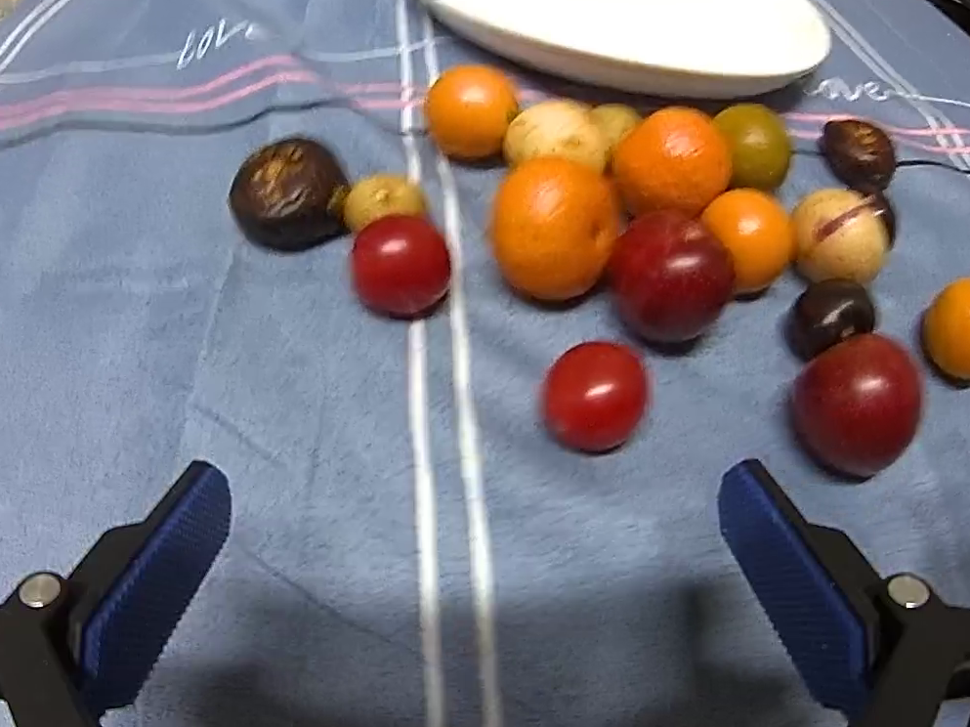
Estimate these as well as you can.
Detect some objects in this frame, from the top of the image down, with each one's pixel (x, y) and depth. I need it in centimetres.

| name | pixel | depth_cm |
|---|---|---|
| pale yellow round fruit | [615, 121] | 22.7 |
| pale yellow round fruit | [565, 129] | 20.3 |
| green olive fruit | [759, 143] | 21.0 |
| dark brown dried fruit | [859, 152] | 23.2 |
| dark brown dried fruit | [290, 193] | 19.6 |
| pale yellow round fruit | [376, 196] | 19.4 |
| pale yellow round fruit | [838, 233] | 17.7 |
| red cherry tomato | [400, 265] | 17.4 |
| dark brown dried fruit | [829, 312] | 16.7 |
| red cherry tomato | [595, 396] | 14.7 |

